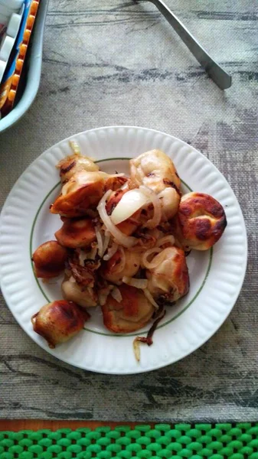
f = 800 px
(1) What is the longest dimension of the browned dumpling seen at column 84, row 192? [m] Number only.
Solution: 0.074
(2) Could a parallel gripper set to 0.3 m close around the food on plate seen at column 122, row 245? (Y/N)
Solution: Y
(3) Before I go further, how long is the sliced onion ring seen at column 111, row 225? [m] Number only.
Solution: 0.049
